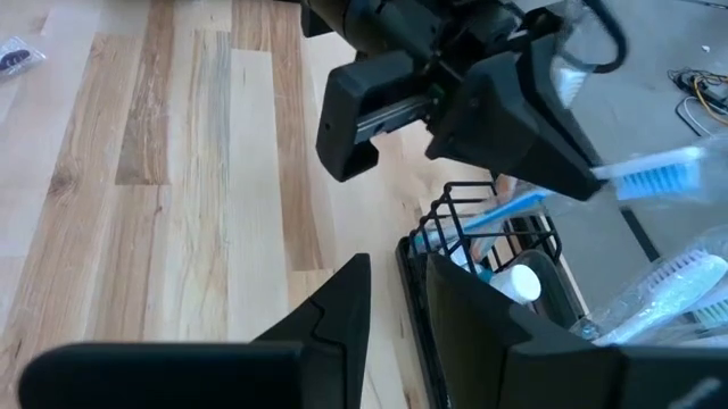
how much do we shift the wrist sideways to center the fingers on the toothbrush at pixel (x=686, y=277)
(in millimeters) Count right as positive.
+118
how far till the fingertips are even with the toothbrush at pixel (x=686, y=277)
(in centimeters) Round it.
3
